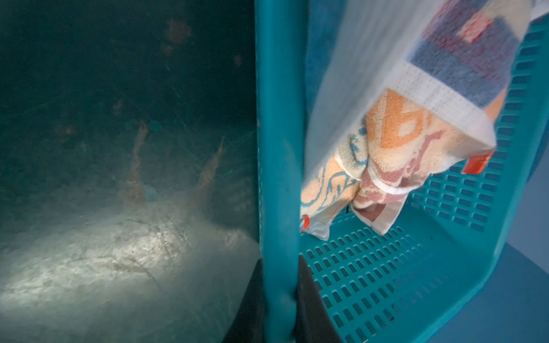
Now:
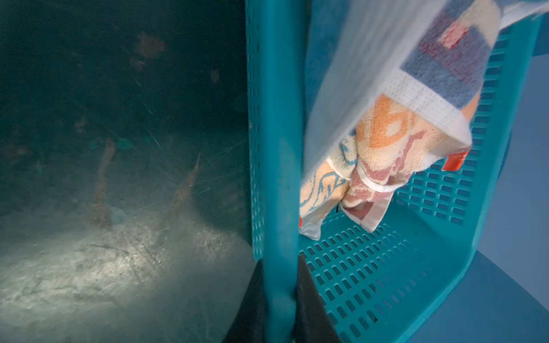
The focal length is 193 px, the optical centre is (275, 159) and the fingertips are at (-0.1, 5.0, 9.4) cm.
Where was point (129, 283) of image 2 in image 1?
[160, 257]
